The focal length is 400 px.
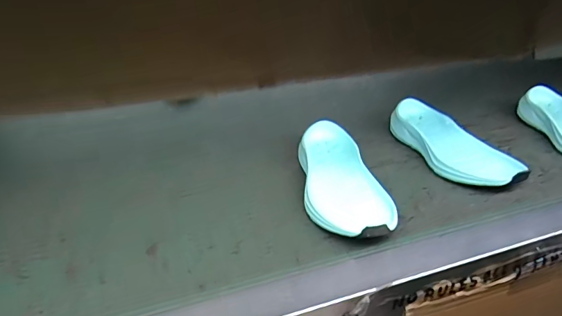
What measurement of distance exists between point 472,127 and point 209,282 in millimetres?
492

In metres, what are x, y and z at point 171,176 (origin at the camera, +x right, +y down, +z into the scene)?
(-0.131, 0.022, 0.477)

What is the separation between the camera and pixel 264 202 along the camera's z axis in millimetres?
428

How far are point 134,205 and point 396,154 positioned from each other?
340mm

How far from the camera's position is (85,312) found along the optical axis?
315 millimetres

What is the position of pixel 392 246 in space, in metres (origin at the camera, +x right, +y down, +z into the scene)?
(0.106, 0.084, 0.380)

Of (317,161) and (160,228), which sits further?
(317,161)

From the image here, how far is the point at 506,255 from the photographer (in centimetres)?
38.7

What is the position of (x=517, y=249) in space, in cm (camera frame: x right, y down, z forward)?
(23.0, 8.9, 38.7)

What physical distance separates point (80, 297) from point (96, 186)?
0.163m

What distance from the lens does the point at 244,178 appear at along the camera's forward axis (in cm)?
47.3

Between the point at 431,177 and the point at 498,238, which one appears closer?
the point at 498,238

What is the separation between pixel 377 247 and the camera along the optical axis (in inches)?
14.95

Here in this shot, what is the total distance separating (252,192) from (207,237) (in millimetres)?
80

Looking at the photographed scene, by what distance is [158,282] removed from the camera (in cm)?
34.1

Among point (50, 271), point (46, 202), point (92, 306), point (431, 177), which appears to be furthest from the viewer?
point (431, 177)

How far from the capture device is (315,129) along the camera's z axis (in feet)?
1.673

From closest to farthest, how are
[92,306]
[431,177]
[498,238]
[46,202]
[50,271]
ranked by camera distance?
[92,306] < [50,271] < [498,238] < [46,202] < [431,177]

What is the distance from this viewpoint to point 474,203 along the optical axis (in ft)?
1.432

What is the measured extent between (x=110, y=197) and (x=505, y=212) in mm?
432

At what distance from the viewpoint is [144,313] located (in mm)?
313

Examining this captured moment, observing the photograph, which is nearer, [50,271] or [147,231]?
[50,271]

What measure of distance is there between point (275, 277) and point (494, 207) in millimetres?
259
